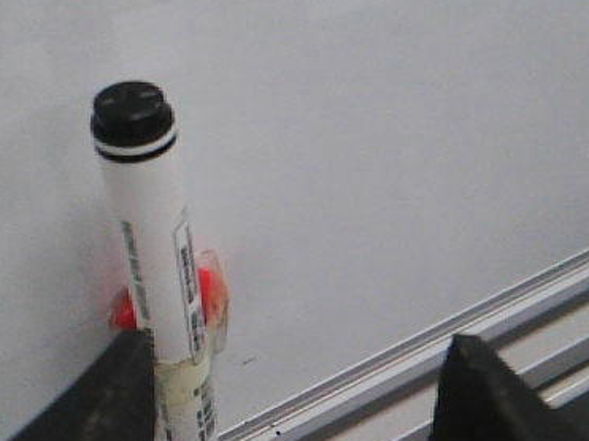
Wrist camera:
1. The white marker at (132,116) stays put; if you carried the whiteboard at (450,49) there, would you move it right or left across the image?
Left
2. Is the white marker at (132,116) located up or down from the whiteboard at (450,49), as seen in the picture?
Down
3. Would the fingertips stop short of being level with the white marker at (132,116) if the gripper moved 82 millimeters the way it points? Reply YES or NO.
NO
